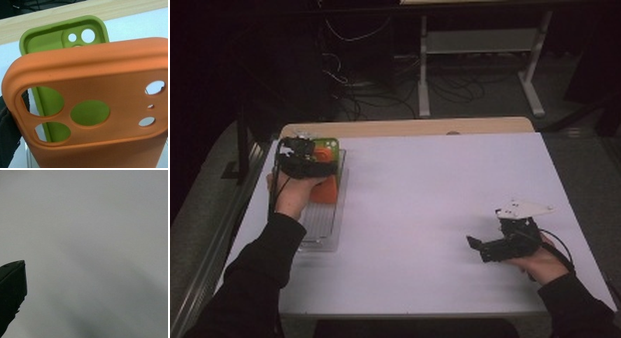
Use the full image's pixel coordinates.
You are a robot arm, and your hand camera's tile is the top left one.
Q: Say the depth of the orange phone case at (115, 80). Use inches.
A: roughly 2.3 inches
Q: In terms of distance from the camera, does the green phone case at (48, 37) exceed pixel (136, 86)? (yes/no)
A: yes
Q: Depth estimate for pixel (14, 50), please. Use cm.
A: roughly 26.3 centimeters
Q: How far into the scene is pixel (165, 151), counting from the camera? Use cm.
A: roughly 17.6 centimeters
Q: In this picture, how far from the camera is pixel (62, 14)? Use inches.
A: roughly 13.0 inches
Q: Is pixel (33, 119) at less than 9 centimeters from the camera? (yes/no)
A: yes
